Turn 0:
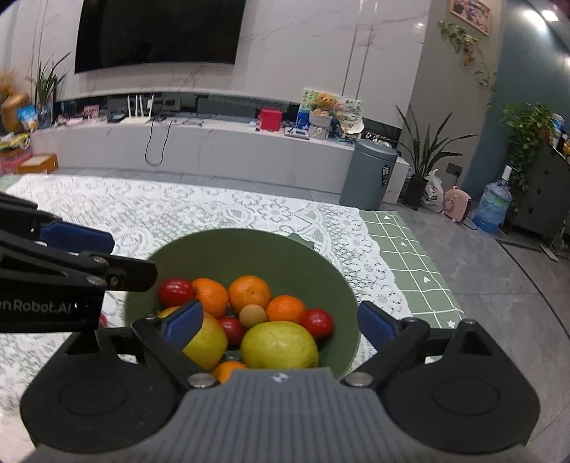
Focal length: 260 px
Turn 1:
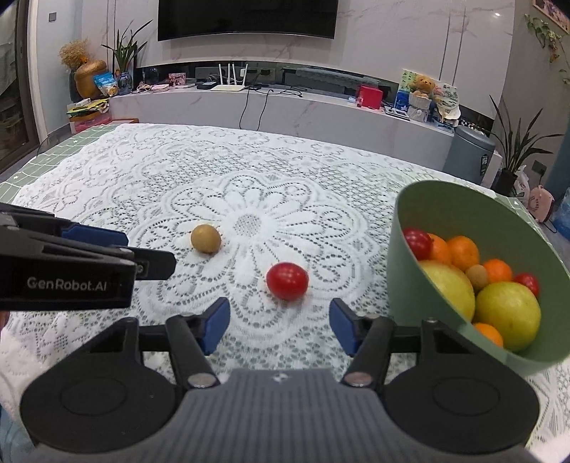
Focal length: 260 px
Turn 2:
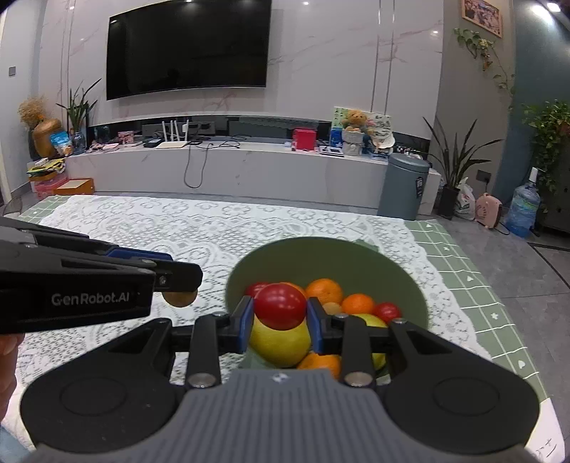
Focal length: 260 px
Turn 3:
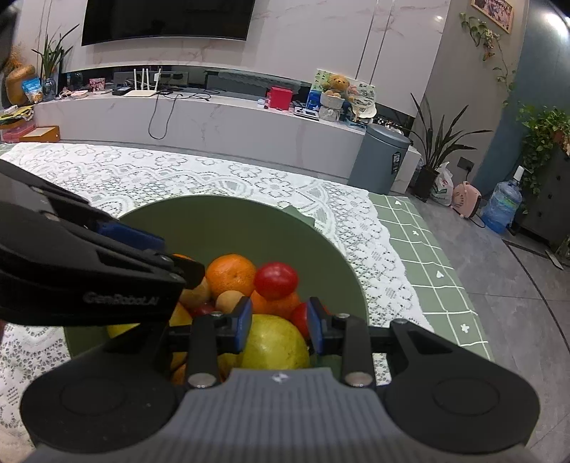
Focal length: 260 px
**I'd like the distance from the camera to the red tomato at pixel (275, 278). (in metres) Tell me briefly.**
Looks like 0.18 m.

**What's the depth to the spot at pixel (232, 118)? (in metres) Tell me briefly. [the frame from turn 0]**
Looks like 1.61 m.

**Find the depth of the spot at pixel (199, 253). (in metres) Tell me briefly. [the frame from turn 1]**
Looks like 0.24 m.

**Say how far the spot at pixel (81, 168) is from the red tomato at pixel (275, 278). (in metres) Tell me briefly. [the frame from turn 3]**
Just about 0.43 m.

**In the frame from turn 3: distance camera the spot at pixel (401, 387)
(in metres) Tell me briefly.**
I'd say 0.05 m.

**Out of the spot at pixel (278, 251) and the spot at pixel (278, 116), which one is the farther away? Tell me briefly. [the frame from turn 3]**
That's the spot at pixel (278, 116).

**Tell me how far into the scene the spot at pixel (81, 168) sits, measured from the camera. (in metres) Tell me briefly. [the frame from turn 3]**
It's about 0.37 m away.

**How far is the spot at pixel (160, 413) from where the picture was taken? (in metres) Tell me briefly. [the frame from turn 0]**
Roughly 0.04 m.

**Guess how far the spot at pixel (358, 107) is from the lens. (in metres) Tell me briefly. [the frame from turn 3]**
1.45 m.

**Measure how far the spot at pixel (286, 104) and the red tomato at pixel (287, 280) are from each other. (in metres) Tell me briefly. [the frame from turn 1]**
I get 1.43 m.

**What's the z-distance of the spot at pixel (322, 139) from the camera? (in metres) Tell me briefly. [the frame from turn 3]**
Close to 1.42 m.

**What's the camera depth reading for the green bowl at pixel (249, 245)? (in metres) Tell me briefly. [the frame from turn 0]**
The green bowl at pixel (249, 245) sits about 0.29 m away.

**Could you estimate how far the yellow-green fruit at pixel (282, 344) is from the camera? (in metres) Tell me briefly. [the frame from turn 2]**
The camera is 0.22 m from the yellow-green fruit at pixel (282, 344).

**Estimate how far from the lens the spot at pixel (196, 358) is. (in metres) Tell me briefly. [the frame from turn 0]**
The depth is 0.19 m.

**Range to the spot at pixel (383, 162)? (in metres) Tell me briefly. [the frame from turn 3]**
1.25 m.

